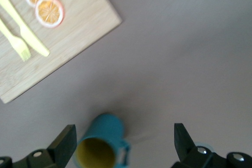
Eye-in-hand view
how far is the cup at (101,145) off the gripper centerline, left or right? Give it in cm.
Left: 6.2 centimetres.

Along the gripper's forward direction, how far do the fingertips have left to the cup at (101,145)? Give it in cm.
17.2 centimetres.

